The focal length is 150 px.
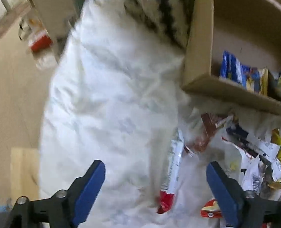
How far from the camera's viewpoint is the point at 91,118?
0.205m

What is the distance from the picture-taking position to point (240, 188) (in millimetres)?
67

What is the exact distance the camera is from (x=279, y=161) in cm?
15.4

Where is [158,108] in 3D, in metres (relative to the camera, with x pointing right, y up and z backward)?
(0.025, 0.008, -0.213)

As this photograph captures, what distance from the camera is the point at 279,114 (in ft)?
0.665

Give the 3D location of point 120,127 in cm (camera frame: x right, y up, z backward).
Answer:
(-2.6, -1.8, -20.3)

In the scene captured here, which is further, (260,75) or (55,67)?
(55,67)

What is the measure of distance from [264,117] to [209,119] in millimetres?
139

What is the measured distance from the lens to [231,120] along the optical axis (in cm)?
20.1

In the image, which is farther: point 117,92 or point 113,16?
point 113,16

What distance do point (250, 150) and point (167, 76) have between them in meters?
0.170

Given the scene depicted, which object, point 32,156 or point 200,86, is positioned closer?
point 200,86

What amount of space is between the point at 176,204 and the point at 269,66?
1.074 ft

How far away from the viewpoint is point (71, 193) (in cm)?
7.1

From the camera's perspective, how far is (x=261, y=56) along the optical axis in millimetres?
234

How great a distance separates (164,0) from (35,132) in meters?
0.860

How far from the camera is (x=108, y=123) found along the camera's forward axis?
20.4 centimetres
